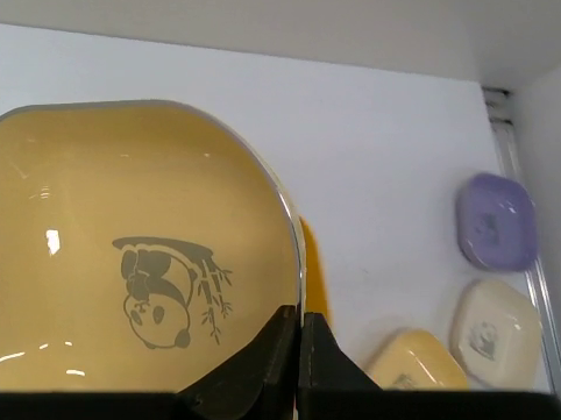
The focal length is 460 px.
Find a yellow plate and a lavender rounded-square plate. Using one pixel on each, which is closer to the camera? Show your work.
Yellow plate: pixel (133, 240), depth ≈ 18.6 cm
Lavender rounded-square plate: pixel (497, 234), depth ≈ 69.4 cm
Compare the depths: 18.6 < 69.4
Closer: yellow plate
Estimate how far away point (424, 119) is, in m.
0.671
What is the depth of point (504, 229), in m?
0.699
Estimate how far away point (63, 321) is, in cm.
19.2
